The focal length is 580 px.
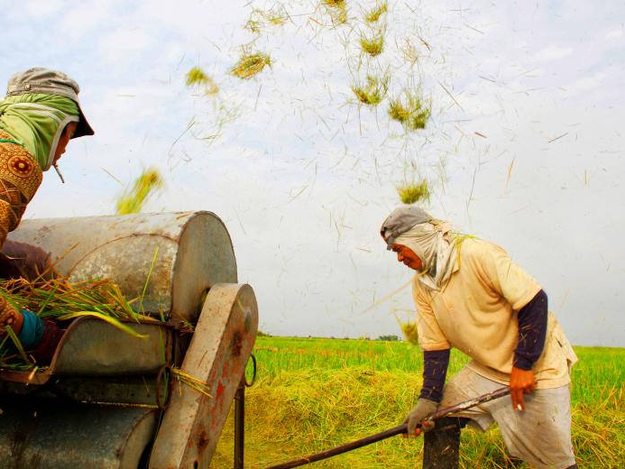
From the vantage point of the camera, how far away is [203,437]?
8.19 ft

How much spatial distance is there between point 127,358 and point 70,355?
12.4 inches

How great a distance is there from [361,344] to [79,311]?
1633 cm

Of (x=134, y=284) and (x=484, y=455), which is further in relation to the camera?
(x=484, y=455)

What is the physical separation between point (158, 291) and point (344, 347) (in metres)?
13.1

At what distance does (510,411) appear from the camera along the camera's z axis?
10.7ft

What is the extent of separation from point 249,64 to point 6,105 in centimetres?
203

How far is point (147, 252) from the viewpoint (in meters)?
2.58

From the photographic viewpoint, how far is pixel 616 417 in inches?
169

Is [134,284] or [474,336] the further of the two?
[474,336]

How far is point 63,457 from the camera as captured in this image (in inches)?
91.8

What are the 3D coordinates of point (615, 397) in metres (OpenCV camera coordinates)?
(2.85, 1.53, 5.59)

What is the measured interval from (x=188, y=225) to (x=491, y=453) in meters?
2.77

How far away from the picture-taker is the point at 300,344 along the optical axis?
17.8m

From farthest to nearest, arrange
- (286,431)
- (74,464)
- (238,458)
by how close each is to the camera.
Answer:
(286,431), (238,458), (74,464)

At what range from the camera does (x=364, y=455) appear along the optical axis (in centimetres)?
458

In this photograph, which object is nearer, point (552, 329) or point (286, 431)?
point (552, 329)

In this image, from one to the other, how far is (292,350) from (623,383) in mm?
6988

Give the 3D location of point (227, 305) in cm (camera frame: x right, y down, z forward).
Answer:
(-38, 32, 264)

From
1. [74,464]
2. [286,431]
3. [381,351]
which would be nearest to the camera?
[74,464]

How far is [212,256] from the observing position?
9.41ft

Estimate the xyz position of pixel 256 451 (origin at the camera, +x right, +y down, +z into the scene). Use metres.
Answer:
(-0.46, 1.77, 4.75)

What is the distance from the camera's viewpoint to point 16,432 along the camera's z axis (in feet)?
8.06
